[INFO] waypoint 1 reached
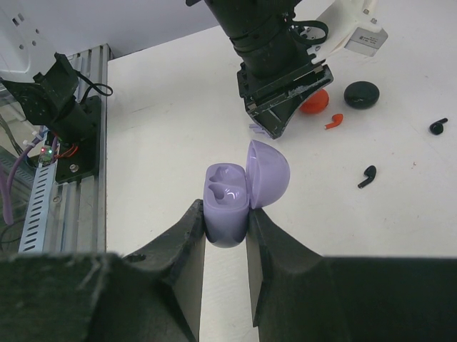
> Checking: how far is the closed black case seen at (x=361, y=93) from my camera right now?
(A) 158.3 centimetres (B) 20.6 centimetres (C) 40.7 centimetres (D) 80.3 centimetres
(C) 40.7 centimetres
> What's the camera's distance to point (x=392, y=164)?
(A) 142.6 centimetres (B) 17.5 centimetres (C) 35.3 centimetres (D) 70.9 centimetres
(C) 35.3 centimetres
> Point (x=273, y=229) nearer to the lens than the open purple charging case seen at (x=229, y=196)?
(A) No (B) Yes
(B) Yes
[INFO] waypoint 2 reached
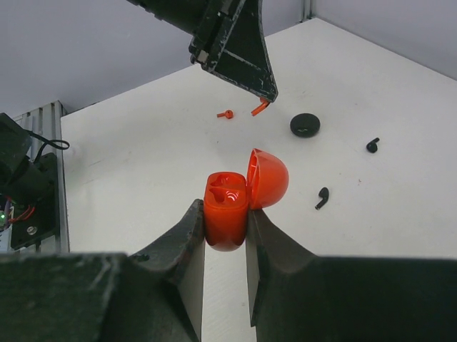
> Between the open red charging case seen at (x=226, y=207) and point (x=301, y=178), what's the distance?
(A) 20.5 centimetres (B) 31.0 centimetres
(B) 31.0 centimetres
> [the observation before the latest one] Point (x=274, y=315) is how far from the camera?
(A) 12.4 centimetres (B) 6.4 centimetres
(B) 6.4 centimetres
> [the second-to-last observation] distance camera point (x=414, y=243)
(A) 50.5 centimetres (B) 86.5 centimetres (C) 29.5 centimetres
(C) 29.5 centimetres
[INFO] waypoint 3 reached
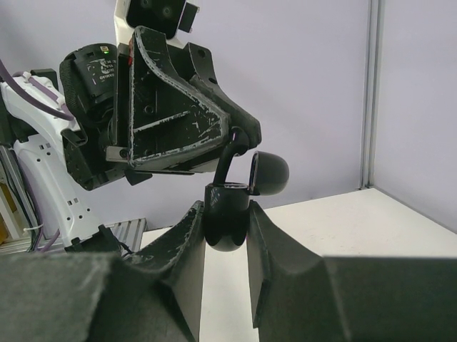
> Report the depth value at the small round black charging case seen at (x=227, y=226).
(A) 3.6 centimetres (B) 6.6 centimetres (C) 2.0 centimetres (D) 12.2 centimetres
(D) 12.2 centimetres
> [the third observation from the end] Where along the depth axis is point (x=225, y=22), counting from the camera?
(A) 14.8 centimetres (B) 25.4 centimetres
(B) 25.4 centimetres
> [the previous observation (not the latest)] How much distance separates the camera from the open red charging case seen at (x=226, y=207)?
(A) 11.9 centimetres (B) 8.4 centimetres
(A) 11.9 centimetres
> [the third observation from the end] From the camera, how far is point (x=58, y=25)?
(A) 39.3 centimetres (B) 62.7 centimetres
(B) 62.7 centimetres
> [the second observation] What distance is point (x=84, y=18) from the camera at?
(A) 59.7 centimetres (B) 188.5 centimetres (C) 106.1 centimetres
(A) 59.7 centimetres
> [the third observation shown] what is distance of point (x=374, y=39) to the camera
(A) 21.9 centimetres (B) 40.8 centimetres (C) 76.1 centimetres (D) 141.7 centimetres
(C) 76.1 centimetres
